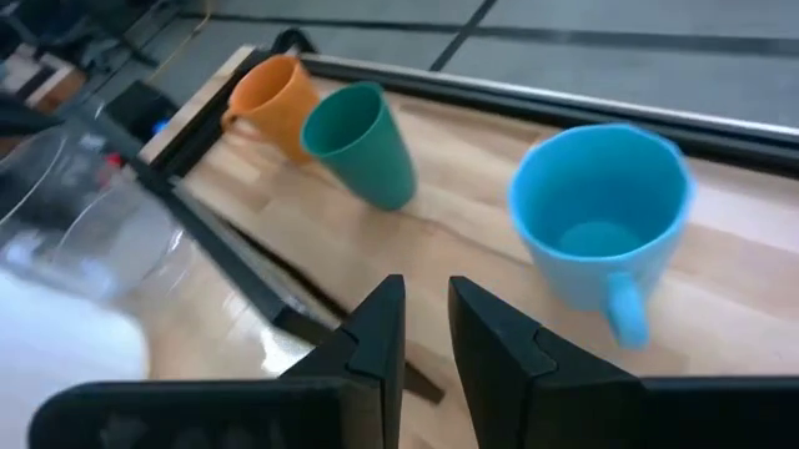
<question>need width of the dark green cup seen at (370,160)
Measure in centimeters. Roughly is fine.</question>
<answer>Around 6 centimeters across.</answer>
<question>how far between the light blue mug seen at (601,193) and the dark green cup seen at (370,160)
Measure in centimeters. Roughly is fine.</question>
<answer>Estimated: 17 centimeters.</answer>
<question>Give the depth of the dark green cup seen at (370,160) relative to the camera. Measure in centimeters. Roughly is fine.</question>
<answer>Estimated at 32 centimeters.</answer>
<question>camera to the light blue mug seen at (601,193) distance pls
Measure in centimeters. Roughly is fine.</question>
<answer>Somewhere near 26 centimeters.</answer>
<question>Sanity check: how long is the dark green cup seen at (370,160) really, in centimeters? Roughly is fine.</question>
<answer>11 centimeters end to end.</answer>
